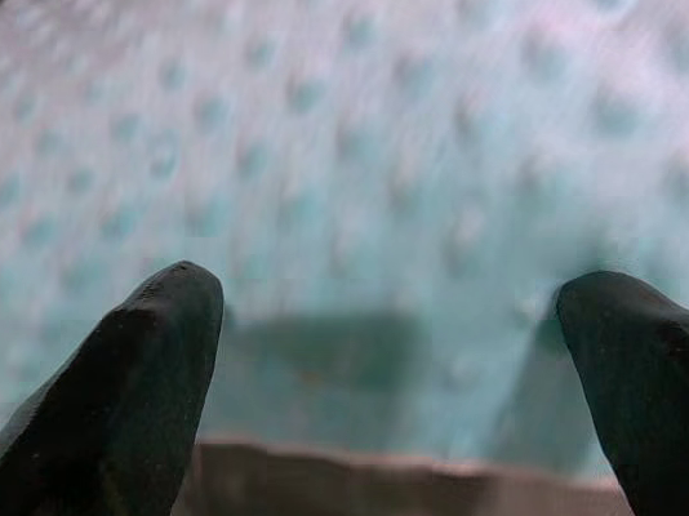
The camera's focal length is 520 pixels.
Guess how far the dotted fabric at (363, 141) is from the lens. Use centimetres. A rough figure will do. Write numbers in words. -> Eleven centimetres
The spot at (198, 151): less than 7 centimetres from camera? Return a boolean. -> False
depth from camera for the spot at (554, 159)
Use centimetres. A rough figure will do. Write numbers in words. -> Ten centimetres
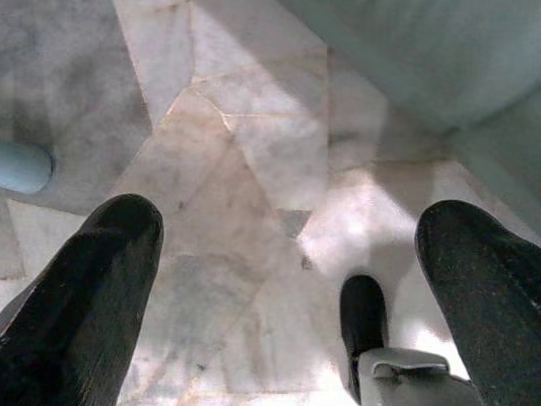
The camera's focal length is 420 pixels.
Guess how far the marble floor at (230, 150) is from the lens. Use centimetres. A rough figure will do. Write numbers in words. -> Seventy-two centimetres
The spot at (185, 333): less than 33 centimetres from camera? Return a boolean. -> False
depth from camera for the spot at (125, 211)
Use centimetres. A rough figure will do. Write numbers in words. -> Nine centimetres
